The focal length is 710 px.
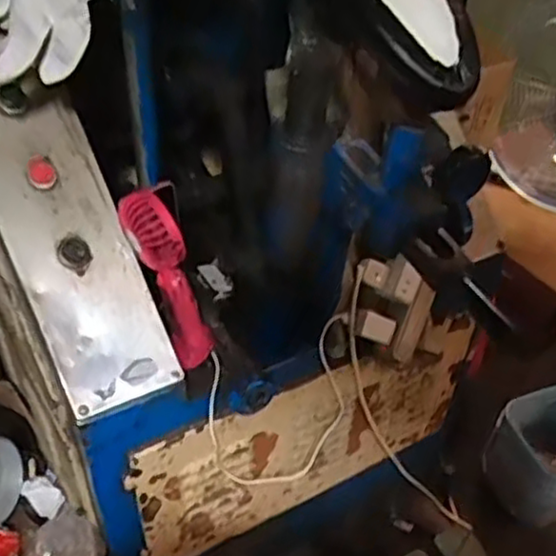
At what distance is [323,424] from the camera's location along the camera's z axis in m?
1.03

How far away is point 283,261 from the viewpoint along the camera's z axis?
958 mm

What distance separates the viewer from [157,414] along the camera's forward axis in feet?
2.77

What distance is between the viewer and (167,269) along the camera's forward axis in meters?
0.82

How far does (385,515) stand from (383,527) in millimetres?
25

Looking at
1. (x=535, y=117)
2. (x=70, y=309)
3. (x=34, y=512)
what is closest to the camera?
(x=70, y=309)

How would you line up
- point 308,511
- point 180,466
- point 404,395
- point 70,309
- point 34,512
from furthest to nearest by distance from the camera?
1. point 308,511
2. point 404,395
3. point 34,512
4. point 180,466
5. point 70,309

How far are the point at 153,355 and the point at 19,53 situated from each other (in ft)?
1.09

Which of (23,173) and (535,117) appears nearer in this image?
(23,173)

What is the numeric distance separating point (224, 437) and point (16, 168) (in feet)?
1.32

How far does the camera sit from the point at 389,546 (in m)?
1.31

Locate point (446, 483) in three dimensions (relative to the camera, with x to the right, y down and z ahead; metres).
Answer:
(0.346, 0.423, 1.421)

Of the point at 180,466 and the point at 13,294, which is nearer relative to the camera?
the point at 13,294

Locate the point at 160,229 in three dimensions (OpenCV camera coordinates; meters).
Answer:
(-0.123, -0.049, 0.783)

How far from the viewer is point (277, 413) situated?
3.150 ft

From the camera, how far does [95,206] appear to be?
84.1 centimetres

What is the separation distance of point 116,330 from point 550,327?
1224 mm

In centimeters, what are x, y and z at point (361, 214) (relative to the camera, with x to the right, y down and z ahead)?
(8.5, -6.3, 72.8)

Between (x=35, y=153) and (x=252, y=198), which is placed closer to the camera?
(x=35, y=153)

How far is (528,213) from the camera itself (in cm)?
183.0

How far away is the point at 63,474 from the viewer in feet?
3.35

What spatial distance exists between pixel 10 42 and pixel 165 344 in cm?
34.1

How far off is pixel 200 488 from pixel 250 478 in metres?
0.09
